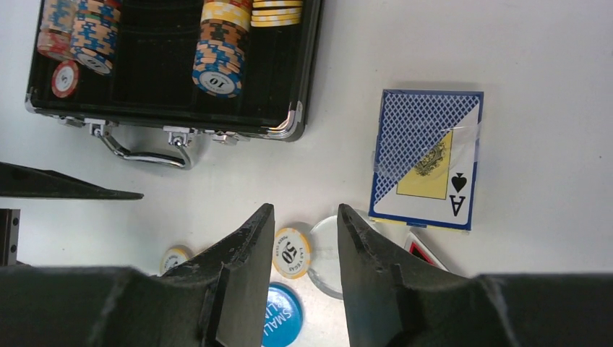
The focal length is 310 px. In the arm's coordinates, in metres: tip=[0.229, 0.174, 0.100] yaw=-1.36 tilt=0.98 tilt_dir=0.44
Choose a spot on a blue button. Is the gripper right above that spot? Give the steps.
Blue button: pixel (284, 309)
Where the gripper would land: (347, 201)
Error right in the picture ≈ -0.050 m
Error up in the picture ≈ -0.086 m
Picture right, in the arm's axes = (cos(yaw), sin(yaw)) = (cos(-1.36), sin(-1.36)) = (0.209, -0.978)
Picture up, in the arm's axes = (-sin(yaw), cos(yaw)) = (0.978, 0.209)
Move = error right * picture right + error up * picture up = -0.050 * (0.209, -0.978) + (-0.086) * (0.978, 0.209) = (-0.095, 0.031) m
New position = tip + move = (0.229, 0.174) + (-0.095, 0.031) = (0.134, 0.205) m
Length of the move = sqrt((-0.095)^2 + 0.031^2) = 0.100 m
Lined up (within 0.02 m)? 0.100 >= 0.02, so no
